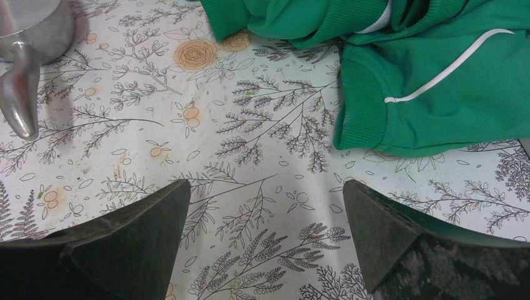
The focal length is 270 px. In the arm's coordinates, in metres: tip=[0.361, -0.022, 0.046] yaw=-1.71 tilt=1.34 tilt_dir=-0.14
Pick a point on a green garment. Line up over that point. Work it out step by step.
Green garment: at (435, 69)
Spot straight below the gripper: (267, 207)
Offset right in the image ≈ 0.111 m
Offset up in the image ≈ 0.076 m
Image right, in the arm's axes = (cos(yaw), sin(yaw)) = (cos(-1.71), sin(-1.71)) = (-0.139, -0.990)
Image up, in the arm's axes = (-sin(yaw), cos(yaw)) = (0.990, -0.139)
Move = offset right * image right + offset up * image up = 0.111 * (-0.139, -0.990) + 0.076 * (0.990, -0.139) = (0.060, -0.120) m
New position = tip + move = (0.361, -0.022) + (0.060, -0.120) = (0.421, -0.142) m
Length of the move = sqrt(0.060^2 + (-0.120)^2) = 0.134 m
Lined up already (within 0.02 m)? 0.134 >= 0.02, so no
